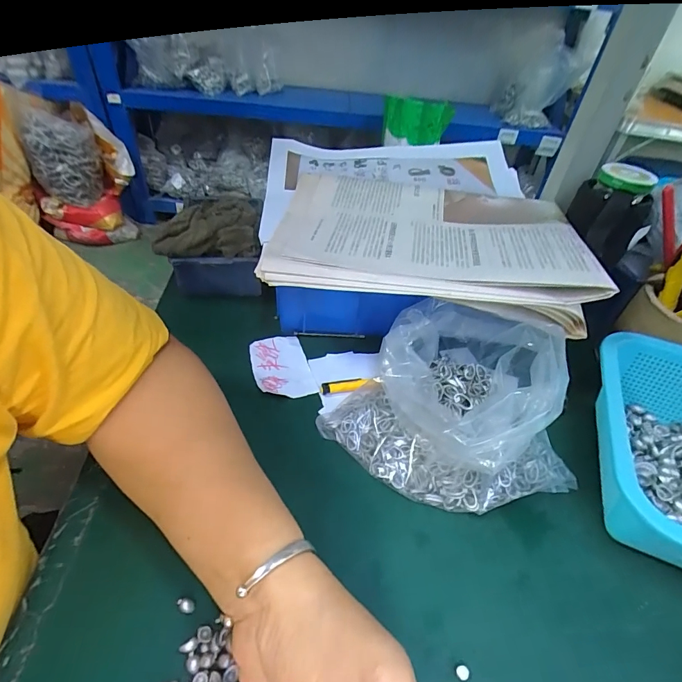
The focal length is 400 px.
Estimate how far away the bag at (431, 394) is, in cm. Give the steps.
Opposite edges: (320, 411), (563, 409)
Physical size ~ 19.3 cm
Size in pixels = sqrt((563 - 320)**2 + (411 - 409)**2) = 243 px
Distance = focal length * physical size / size in pixels = 400 * 19.3 / 243 = 31.8 cm
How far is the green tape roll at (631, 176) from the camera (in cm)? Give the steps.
Opposite edges: (598, 171), (656, 184)
Physical size ~ 5.6 cm
Size in pixels = sqrt((656 - 598)**2 + (184 - 171)**2) = 59 px
Distance = focal length * physical size / size in pixels = 400 * 5.6 / 59 = 38.0 cm
